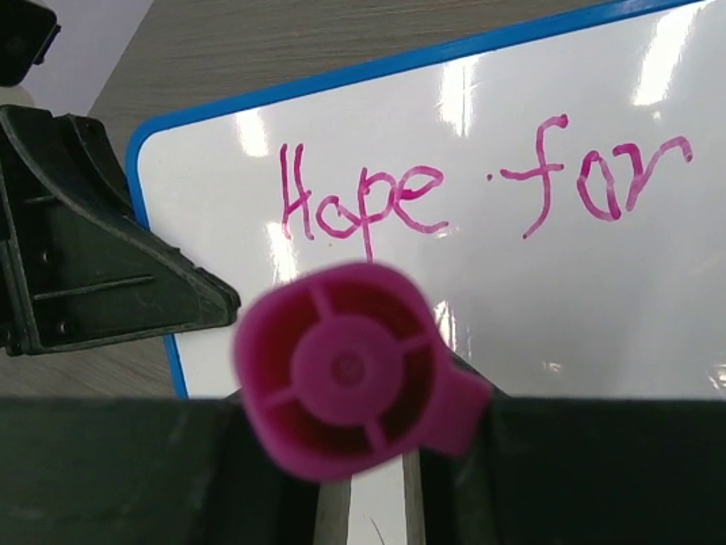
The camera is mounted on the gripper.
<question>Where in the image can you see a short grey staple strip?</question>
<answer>I can't tell, because I don't see any short grey staple strip.</answer>
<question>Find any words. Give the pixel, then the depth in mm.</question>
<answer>[541, 174], 163 millimeters</answer>
